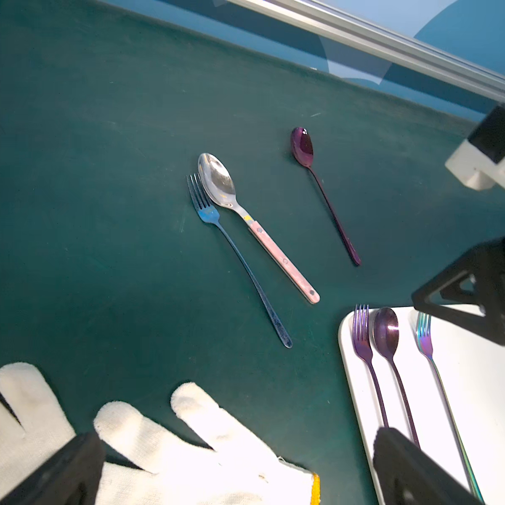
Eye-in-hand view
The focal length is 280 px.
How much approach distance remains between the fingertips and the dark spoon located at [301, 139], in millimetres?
About 371mm, forward only.
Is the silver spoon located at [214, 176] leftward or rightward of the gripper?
Easy: left.
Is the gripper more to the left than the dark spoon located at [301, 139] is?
Yes
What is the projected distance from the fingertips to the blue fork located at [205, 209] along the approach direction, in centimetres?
Approximately 25.5cm.
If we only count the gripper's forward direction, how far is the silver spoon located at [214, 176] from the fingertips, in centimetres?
27.3cm or so.
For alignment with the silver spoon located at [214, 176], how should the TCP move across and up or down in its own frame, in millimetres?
It's 28mm left and 30mm up.
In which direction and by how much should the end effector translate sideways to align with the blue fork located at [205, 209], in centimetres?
Should be 3.8cm left.
